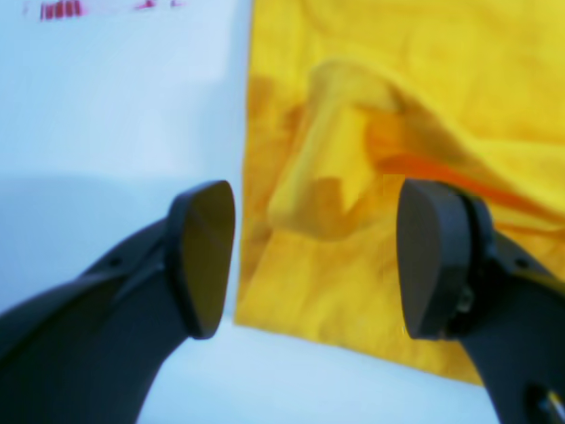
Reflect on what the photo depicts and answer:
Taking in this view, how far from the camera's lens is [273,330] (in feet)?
0.54

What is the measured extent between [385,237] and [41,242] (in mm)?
168

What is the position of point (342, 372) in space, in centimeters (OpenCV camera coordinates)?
(2.8, 7.4, 16.4)

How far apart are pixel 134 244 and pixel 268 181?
8.3 centimetres

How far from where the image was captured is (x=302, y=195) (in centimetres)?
12.3

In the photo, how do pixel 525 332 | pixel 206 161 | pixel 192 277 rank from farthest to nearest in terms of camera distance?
pixel 206 161 > pixel 192 277 > pixel 525 332

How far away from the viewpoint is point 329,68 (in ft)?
0.37

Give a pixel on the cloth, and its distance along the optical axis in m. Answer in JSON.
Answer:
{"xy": [345, 169], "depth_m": 0.119}

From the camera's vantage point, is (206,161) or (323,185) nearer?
(323,185)

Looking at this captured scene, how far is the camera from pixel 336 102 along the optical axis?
0.11 meters

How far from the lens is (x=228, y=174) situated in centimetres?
17.1

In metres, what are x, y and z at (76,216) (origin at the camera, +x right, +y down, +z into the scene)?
(-0.099, 0.003, 0.191)

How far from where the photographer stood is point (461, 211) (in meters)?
0.08

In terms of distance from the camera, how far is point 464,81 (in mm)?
144

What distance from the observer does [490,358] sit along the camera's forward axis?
0.08 meters

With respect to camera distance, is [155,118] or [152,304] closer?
[152,304]

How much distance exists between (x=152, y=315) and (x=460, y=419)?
0.481ft

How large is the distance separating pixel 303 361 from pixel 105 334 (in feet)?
0.38
